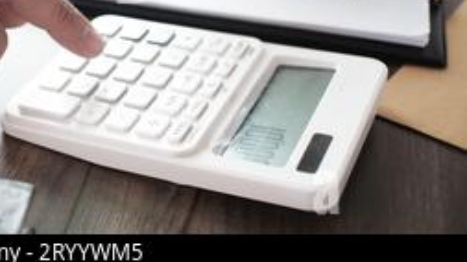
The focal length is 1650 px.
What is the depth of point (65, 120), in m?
0.733
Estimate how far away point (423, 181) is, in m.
0.713
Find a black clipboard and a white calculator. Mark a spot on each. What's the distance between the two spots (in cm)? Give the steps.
Black clipboard: at (309, 37), depth ≈ 80.3 cm
White calculator: at (205, 111), depth ≈ 72.8 cm
Difference in the image plane ≈ 6.5 cm
Depth difference = 80.3 − 72.8 = 7.5 cm
Total distance = √(difference in the image plane² + depth difference²) = √(6.5² + 7.5²) = 9.9 cm
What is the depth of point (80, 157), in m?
0.725
